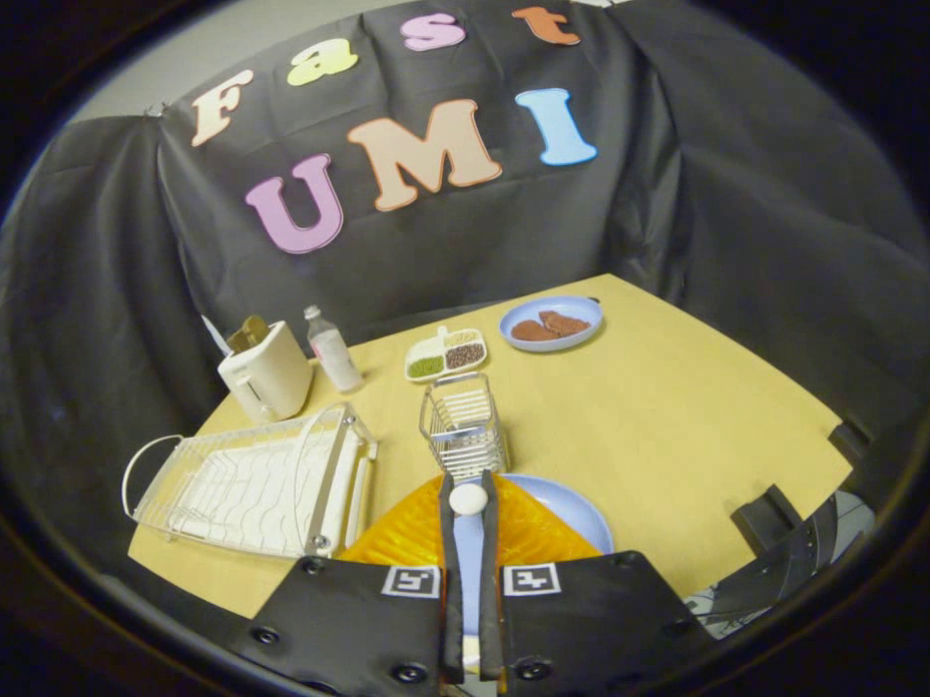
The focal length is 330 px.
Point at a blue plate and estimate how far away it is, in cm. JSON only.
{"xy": [576, 307], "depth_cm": 64.1}
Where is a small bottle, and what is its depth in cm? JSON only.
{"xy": [327, 342], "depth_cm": 57.9}
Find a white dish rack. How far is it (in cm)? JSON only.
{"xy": [256, 490], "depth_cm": 39.5}
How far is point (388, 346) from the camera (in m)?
0.778
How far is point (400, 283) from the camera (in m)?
0.910
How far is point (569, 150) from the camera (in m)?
0.722
